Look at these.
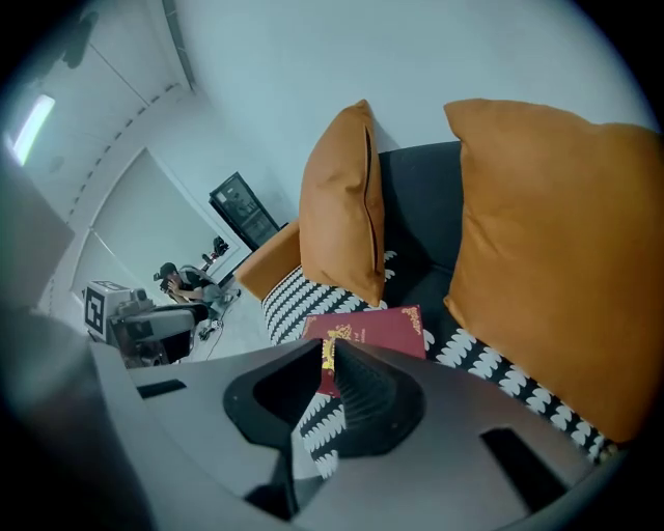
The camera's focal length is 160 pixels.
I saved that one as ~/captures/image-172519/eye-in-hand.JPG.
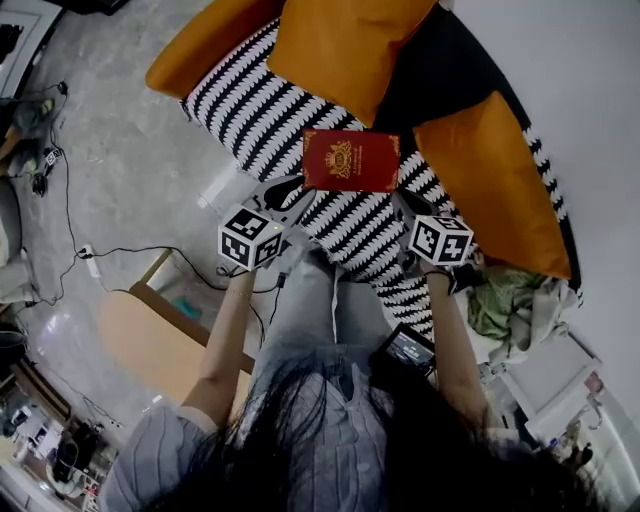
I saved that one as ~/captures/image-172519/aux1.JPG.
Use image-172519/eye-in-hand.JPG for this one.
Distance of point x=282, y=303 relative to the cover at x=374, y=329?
41 centimetres

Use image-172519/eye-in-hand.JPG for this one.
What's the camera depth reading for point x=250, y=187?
187 centimetres

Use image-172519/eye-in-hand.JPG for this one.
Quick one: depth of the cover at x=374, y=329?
29 centimetres

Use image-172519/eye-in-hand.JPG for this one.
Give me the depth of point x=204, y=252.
207 centimetres

